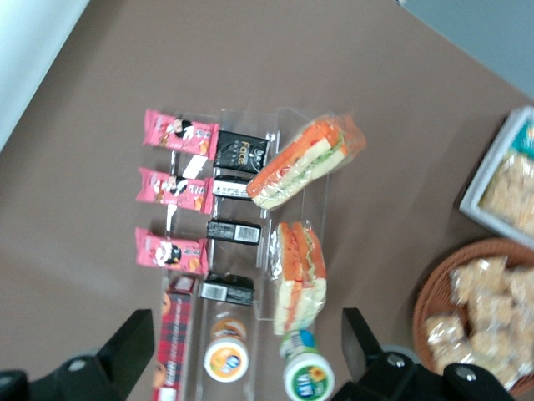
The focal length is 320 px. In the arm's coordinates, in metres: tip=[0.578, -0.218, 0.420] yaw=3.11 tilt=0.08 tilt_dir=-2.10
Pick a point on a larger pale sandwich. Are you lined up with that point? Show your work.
Larger pale sandwich: pixel (300, 276)
Spot straight below the gripper: (256, 228)
Error right in the picture ≈ 0.046 m
Error up in the picture ≈ -0.038 m
Picture right, in the arm's axes = (cos(yaw), sin(yaw)) = (cos(3.11), sin(3.11)) = (-1.000, 0.032)
Picture up, in the arm's axes = (-sin(yaw), cos(yaw)) = (-0.032, -1.000)
Move = error right × picture right + error up × picture up = 0.046 × (-1.000, 0.032) + (-0.038) × (-0.032, -1.000) = (-0.045, 0.039) m
Target = tip + move = (0.578, -0.218) + (-0.045, 0.039) = (0.533, -0.179) m
Distance to move = √((-0.045)² + 0.039²) = 0.060 m
Lined up (within 0.02 m)? 0.060 ≥ 0.02, so no
